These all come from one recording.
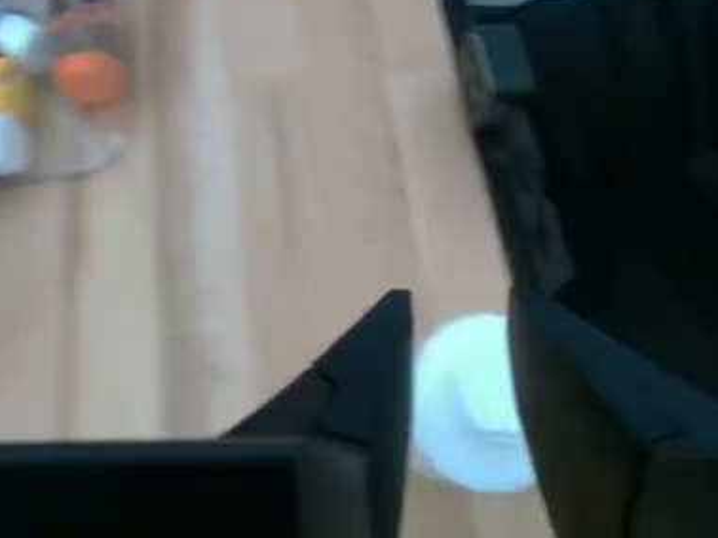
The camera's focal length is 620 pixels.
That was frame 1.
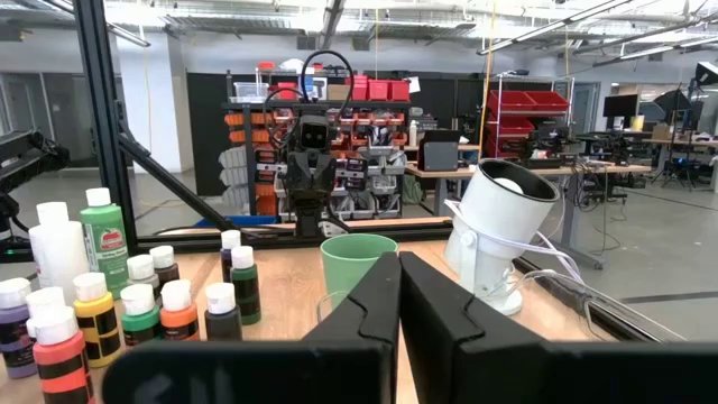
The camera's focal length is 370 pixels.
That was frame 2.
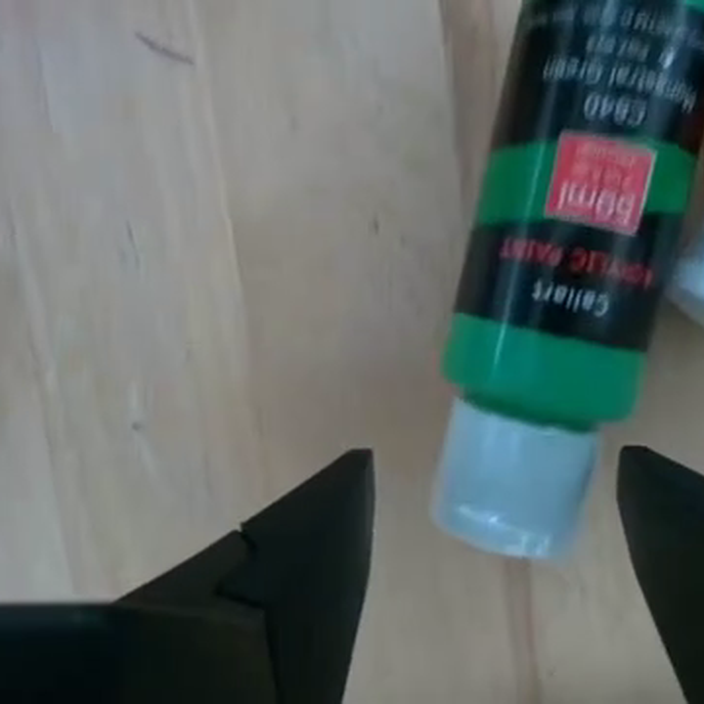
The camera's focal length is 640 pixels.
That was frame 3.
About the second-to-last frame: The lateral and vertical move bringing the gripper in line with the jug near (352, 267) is two centimetres to the left and thirteen centimetres down.
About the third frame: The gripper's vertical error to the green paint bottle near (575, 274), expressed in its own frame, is three centimetres up.
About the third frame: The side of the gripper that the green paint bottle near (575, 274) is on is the right.
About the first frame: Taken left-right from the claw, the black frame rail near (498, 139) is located four centimetres to the right.
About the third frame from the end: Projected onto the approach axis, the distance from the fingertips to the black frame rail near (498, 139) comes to twenty-four centimetres.
